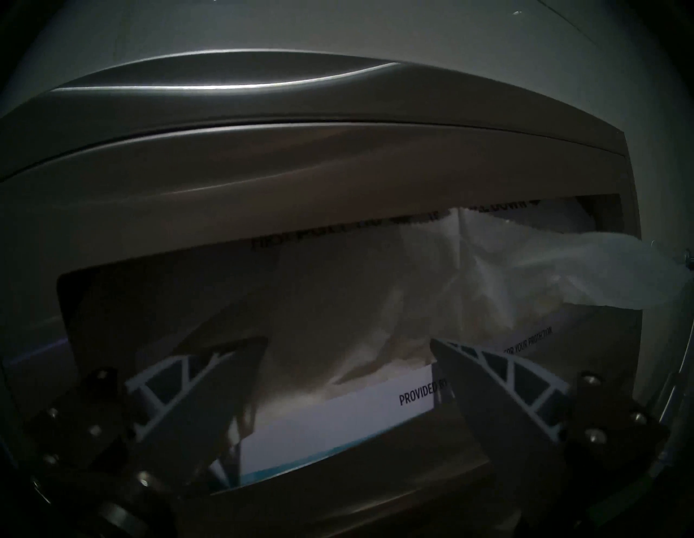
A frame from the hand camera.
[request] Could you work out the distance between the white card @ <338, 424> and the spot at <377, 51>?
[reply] 15.0 cm.
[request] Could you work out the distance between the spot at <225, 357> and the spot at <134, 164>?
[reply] 6.4 cm.
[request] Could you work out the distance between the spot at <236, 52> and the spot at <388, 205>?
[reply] 6.9 cm.
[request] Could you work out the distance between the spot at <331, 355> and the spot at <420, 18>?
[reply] 15.5 cm.
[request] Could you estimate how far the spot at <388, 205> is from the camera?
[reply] 8.9 cm.
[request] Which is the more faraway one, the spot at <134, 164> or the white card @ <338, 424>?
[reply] The white card @ <338, 424>.
